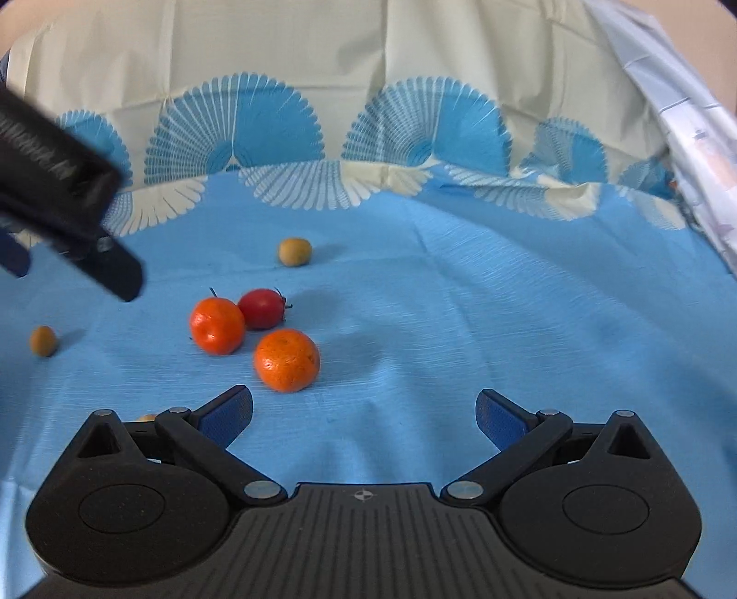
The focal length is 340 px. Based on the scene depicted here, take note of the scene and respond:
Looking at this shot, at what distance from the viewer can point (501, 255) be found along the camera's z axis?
0.276 metres

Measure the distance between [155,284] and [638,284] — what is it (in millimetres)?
483

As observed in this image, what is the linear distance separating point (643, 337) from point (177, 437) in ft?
0.894

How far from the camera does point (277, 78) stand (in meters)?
0.385

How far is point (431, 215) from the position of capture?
1.091ft

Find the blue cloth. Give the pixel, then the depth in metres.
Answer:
(461, 300), 0.258 metres

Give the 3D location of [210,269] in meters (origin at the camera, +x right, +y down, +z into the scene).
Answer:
(-0.137, -0.036, 0.283)

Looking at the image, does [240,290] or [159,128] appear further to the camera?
[159,128]

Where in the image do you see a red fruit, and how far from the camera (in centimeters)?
[261,308], 22.1 centimeters

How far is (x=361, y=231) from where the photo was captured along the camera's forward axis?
33.1cm

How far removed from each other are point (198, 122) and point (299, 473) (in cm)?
45.8

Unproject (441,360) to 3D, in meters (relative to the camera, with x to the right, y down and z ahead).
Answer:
(0.048, 0.032, 0.212)

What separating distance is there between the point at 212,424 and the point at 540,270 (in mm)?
254

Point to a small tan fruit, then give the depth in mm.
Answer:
(295, 251), 277 mm

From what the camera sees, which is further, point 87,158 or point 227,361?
point 227,361

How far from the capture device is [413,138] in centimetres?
45.4

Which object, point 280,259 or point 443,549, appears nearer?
point 443,549

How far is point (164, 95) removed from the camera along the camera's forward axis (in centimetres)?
35.3

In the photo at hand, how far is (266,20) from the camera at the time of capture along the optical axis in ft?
1.107

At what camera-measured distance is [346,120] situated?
43.1 centimetres
